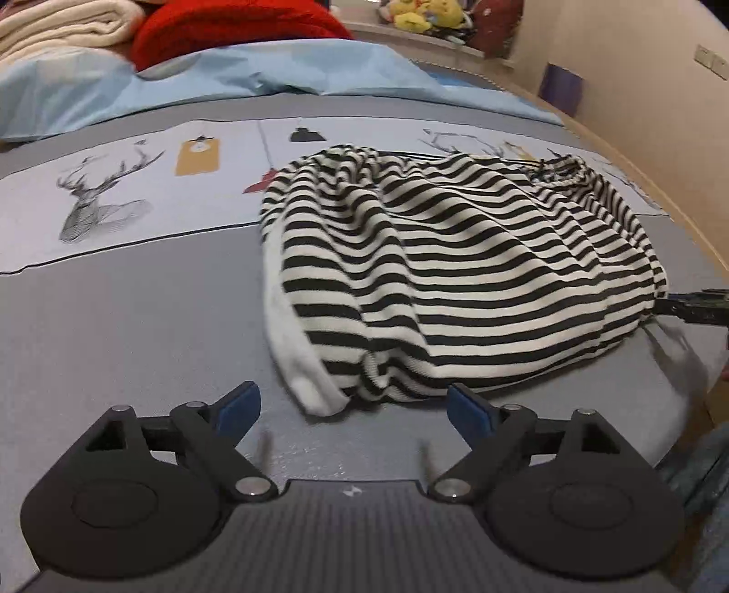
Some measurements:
**Question:** distance from camera to point x=121, y=136?
Options: 22.1 cm | 10.2 cm | 47.7 cm | 103.0 cm
**Answer:** 47.7 cm

**Question:** Please determine how far apart point x=275, y=379 and point x=121, y=136 are.
Options: 59.7 cm | 93.7 cm
**Answer:** 59.7 cm

**Question:** What distance separates point x=275, y=379 from the camera?
Options: 13.7 cm | 23.7 cm
**Answer:** 23.7 cm

